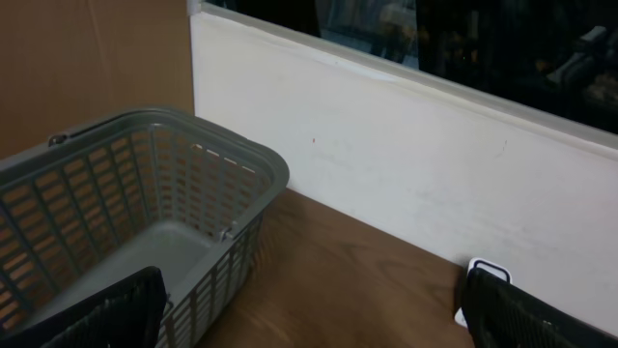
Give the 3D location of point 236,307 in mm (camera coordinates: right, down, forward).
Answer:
(-136, 239, 561)

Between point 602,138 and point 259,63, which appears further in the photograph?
point 259,63

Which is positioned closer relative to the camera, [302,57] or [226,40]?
[302,57]

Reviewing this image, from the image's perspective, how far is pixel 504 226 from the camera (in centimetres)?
64.0

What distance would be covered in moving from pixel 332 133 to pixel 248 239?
348 millimetres

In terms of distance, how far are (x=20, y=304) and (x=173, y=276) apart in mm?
206

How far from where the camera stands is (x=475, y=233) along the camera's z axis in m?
0.675

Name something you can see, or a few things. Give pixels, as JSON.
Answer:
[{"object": "scanner", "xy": [490, 268]}]

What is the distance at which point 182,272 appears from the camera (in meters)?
0.582

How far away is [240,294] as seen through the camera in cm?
58.2

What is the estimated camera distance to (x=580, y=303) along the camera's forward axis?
65.8 cm

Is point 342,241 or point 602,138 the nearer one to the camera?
point 602,138

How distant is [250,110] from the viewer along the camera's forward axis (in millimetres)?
749

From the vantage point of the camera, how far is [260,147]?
0.485 meters

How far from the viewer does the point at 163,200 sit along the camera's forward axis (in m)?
0.615

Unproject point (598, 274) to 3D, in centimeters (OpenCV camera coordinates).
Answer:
(56.5, 19.6, 61.2)

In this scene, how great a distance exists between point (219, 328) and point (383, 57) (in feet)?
1.887

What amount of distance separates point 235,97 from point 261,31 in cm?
17.3
